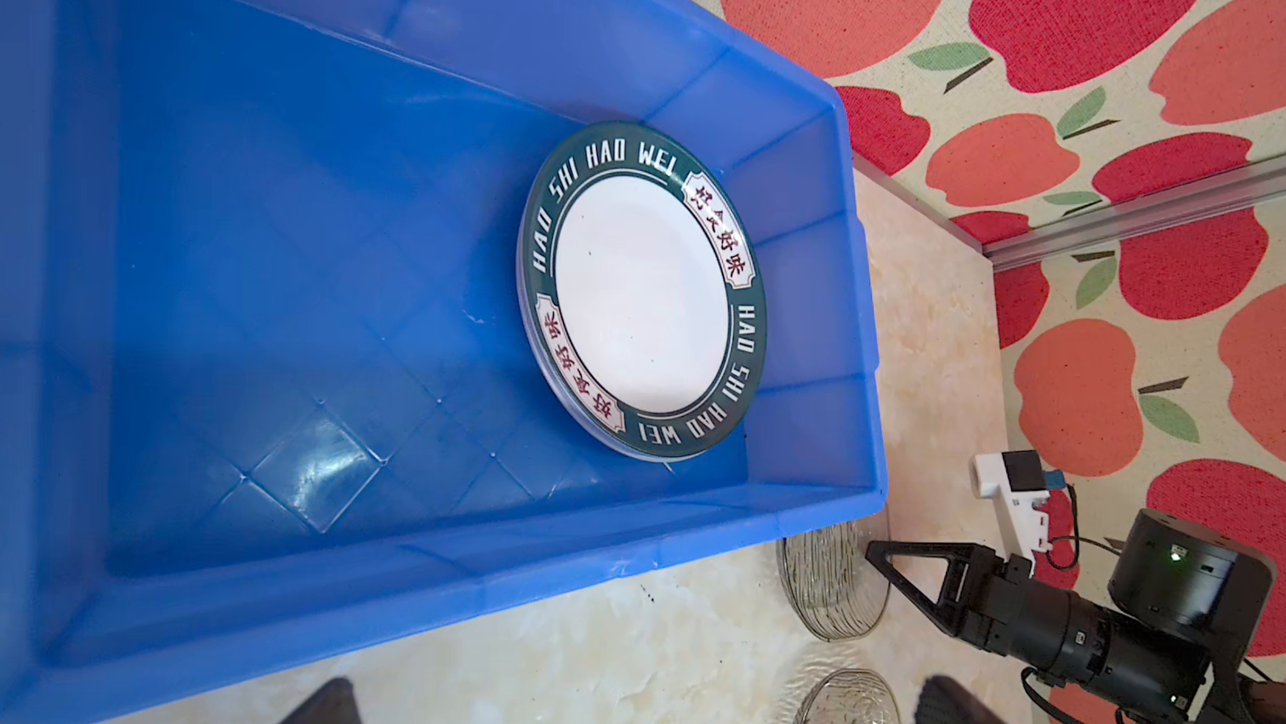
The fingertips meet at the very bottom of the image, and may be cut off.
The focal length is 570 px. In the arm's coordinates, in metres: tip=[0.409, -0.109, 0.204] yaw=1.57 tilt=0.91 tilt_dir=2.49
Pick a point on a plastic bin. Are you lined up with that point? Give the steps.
Plastic bin: pixel (258, 88)
Where the gripper would land, going straight down: (432, 622)
Error right in the image: about -0.056 m
Error up in the image: about 0.191 m
Image right, in the arm's axes = (cos(yaw), sin(yaw)) = (cos(1.57), sin(1.57)) = (0.001, 1.000)
Image up, in the arm's axes = (-sin(yaw), cos(yaw)) = (-1.000, 0.001)
Move = error right * image right + error up * image up = -0.056 * (0.001, 1.000) + 0.191 * (-1.000, 0.001) = (-0.191, -0.056) m
New position = tip + move = (0.409, -0.109) + (-0.191, -0.056) = (0.218, -0.165) m
Length of the move = sqrt((-0.191)^2 + (-0.056)^2) = 0.199 m
Lined up (within 0.02 m)? 0.199 >= 0.02, so no
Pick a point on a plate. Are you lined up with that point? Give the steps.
Plate: pixel (638, 272)
Where the gripper would land, going straight down: (432, 622)
Error right in the image: about 0.136 m
Error up in the image: about 0.157 m
Image right, in the arm's axes = (cos(yaw), sin(yaw)) = (cos(1.57), sin(1.57)) = (0.001, 1.000)
Image up, in the arm's axes = (-sin(yaw), cos(yaw)) = (-1.000, 0.001)
Move = error right * image right + error up * image up = 0.136 * (0.001, 1.000) + 0.157 * (-1.000, 0.001) = (-0.157, 0.136) m
New position = tip + move = (0.409, -0.109) + (-0.157, 0.136) = (0.252, 0.027) m
Length of the move = sqrt((-0.157)^2 + 0.136^2) = 0.208 m
Lined up (within 0.02 m)? 0.208 >= 0.02, so no
